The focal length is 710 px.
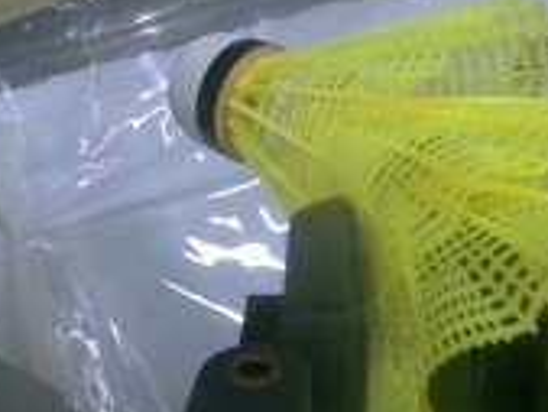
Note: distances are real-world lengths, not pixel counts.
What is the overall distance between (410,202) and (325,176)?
0.02 m

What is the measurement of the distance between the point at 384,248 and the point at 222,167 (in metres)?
0.23

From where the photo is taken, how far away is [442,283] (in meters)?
0.08

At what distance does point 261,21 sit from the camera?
369 mm

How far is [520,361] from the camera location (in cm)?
7.4

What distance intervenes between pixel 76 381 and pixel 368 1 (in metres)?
0.24

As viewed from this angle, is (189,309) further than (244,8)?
No

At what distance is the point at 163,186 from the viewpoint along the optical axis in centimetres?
31.3

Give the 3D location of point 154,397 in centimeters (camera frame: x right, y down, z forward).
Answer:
(-4.4, 7.1, 26.4)

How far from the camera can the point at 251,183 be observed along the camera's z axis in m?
0.31

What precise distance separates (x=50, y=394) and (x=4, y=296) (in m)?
0.11

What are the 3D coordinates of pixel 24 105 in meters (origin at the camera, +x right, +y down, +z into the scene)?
(-0.116, -0.047, 0.337)

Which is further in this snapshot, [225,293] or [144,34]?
[144,34]

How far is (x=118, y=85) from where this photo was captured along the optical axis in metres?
0.34

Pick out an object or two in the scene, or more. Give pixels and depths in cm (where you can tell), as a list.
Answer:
- bag (89, 150): 32.3 cm
- shuttlecock (481, 150)

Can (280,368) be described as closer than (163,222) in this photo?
Yes

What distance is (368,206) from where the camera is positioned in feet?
0.32

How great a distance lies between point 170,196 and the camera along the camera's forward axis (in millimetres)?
310
